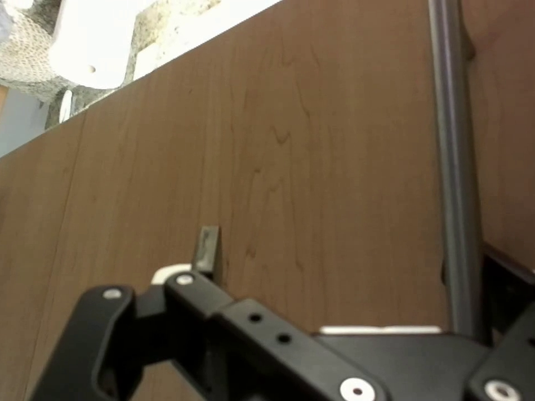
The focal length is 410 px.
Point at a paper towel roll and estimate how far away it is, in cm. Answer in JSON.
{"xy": [89, 52], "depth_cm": 87.8}
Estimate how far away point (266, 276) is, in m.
0.208
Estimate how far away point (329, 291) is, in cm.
18.1
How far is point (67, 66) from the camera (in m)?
0.920
